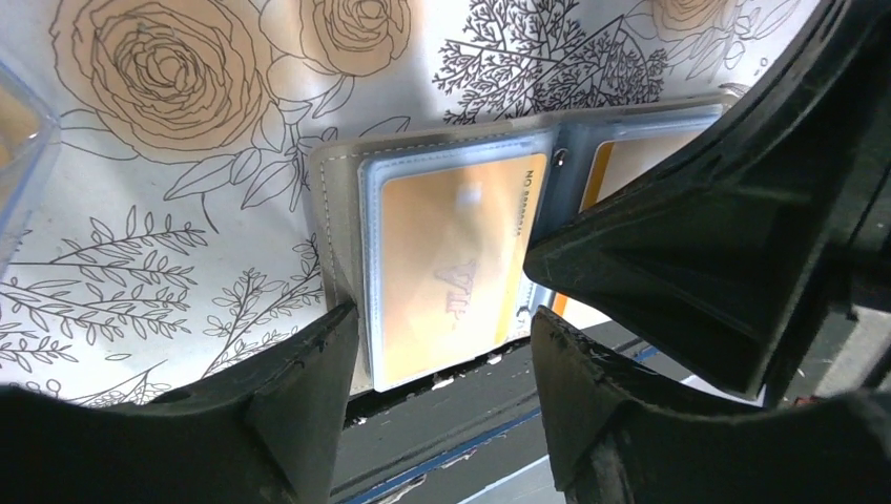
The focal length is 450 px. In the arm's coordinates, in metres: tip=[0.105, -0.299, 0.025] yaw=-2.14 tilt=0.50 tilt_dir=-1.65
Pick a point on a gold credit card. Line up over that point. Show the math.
Gold credit card: pixel (456, 212)
Spot straight below the gripper: (434, 303)
Error right in the picture ≈ 0.008 m
Error up in the picture ≈ 0.035 m
Picture right, in the arm's axes = (cos(yaw), sin(yaw)) = (cos(-2.14), sin(-2.14)) = (-0.539, -0.842)
Picture up, in the arm's axes = (-sin(yaw), cos(yaw)) = (0.842, -0.539)
Move = error right * picture right + error up * picture up = 0.008 * (-0.539, -0.842) + 0.035 * (0.842, -0.539) = (0.025, -0.026) m
New position = tip + move = (0.105, -0.299) + (0.025, -0.026) = (0.130, -0.325) m
Distance to move = sqrt(0.025^2 + (-0.026)^2) = 0.036 m
Lined up before the move (within 0.02 m)? 0.036 >= 0.02, so no
